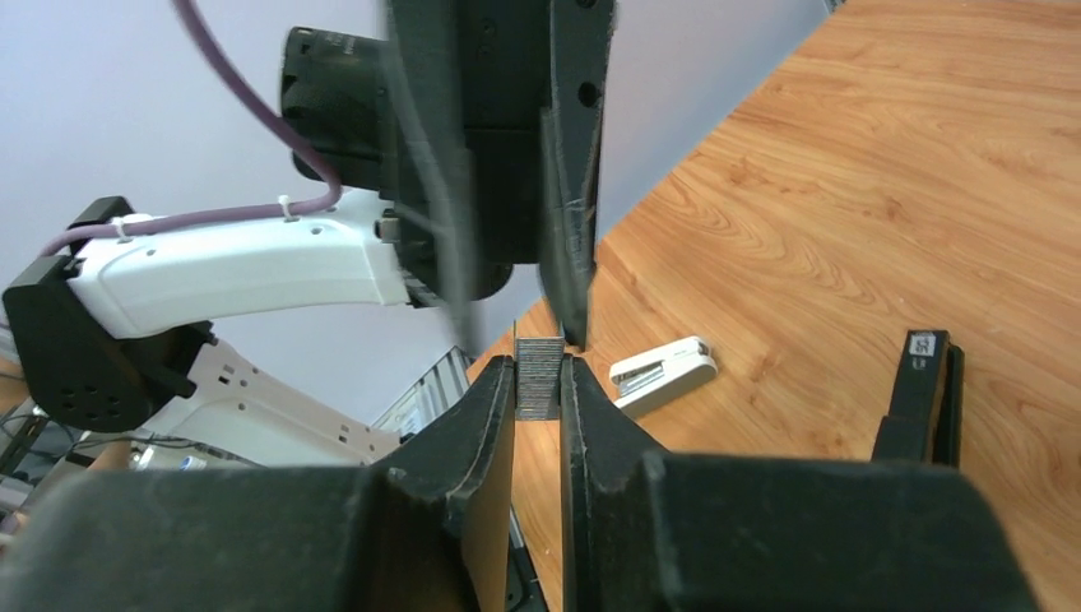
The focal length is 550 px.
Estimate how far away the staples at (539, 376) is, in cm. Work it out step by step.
True size ≈ 2.1 cm
Edges: (539, 338), (539, 420)
Size in the image = 420 - 338 = 82 px
Depth = focal length * true size / size in the image = 550 * 2.1 / 82 = 14.1 cm
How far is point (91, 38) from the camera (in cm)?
52.3
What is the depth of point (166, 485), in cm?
3.3
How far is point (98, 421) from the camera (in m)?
0.35
